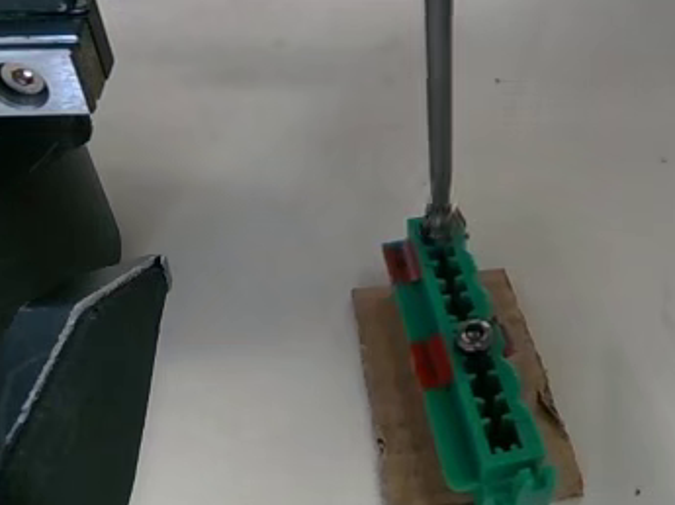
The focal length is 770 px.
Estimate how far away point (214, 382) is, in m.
0.119
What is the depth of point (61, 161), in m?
0.110
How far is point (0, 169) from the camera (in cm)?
9.6
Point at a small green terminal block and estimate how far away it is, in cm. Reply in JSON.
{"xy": [492, 451], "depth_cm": 10.0}
